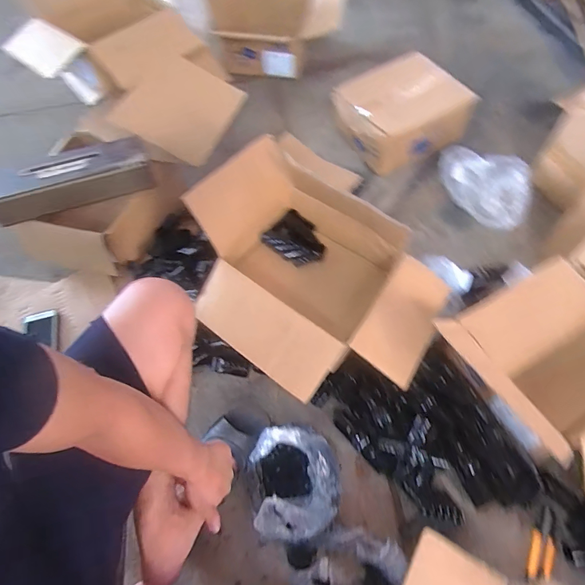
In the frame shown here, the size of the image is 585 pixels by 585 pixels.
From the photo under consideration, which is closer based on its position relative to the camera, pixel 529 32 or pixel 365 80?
pixel 365 80

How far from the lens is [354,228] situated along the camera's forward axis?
956 mm

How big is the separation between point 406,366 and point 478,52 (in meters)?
1.621

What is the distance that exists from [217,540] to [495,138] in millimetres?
1392

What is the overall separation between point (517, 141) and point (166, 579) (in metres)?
1.484

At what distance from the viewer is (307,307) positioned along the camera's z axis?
907 mm

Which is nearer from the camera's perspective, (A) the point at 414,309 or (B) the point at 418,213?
(A) the point at 414,309

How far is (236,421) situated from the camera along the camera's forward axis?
0.810 m

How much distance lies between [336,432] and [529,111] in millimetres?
1151

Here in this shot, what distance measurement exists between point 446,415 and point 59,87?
1873 millimetres

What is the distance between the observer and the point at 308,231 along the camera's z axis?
3.155 feet

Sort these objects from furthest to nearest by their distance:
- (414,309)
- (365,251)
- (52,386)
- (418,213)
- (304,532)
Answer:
1. (418,213)
2. (365,251)
3. (414,309)
4. (304,532)
5. (52,386)

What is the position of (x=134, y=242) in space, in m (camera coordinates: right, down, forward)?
(-0.455, -0.144, 1.122)

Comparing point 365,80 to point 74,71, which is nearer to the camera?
point 365,80

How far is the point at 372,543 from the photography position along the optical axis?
0.689 metres

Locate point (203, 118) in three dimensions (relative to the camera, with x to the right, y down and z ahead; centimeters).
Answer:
(-36.2, -70.6, 158.1)

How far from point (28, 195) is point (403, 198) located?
98.2cm

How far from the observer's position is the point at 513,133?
1.264 metres

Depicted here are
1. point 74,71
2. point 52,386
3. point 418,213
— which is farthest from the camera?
point 74,71

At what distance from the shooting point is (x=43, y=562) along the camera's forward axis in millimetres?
505

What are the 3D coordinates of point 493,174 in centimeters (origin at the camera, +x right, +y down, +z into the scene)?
(52.0, -30.5, 100.9)

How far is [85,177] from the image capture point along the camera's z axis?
3.249 ft

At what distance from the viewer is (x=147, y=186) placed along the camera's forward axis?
103.0cm
